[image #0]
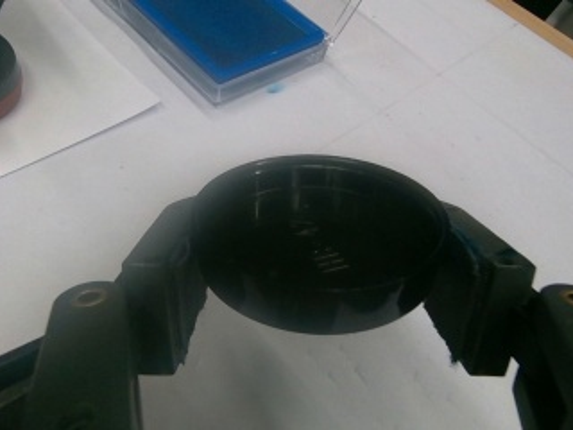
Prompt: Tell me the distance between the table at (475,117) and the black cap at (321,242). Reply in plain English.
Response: I'd say 21.1 cm.

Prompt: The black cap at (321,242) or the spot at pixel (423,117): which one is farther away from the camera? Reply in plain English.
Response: The spot at pixel (423,117) lies farther out.

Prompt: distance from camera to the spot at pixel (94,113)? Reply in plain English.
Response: Its depth is about 17.5 cm.

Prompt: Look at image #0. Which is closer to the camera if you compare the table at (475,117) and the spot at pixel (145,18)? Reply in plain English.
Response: It's the spot at pixel (145,18).

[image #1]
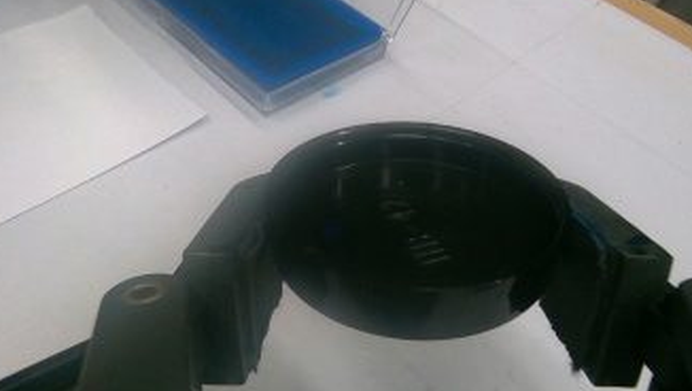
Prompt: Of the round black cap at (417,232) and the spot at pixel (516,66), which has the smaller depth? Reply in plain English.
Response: It looks like the round black cap at (417,232) is nearer.

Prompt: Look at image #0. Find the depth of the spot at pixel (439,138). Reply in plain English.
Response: Its depth is about 22.9 cm.

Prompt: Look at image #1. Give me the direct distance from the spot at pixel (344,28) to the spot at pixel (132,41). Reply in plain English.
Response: Around 10.9 cm.

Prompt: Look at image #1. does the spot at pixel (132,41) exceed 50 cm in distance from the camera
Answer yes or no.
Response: no

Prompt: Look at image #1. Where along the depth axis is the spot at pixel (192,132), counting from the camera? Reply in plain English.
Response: Maybe 20.6 cm.

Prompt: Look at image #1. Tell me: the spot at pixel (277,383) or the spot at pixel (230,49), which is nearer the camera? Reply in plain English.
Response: Closer: the spot at pixel (277,383)

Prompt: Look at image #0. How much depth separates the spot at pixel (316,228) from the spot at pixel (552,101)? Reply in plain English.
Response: That's about 19.8 cm.

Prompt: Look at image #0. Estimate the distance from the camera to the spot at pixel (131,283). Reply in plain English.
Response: 6.8 cm from the camera.

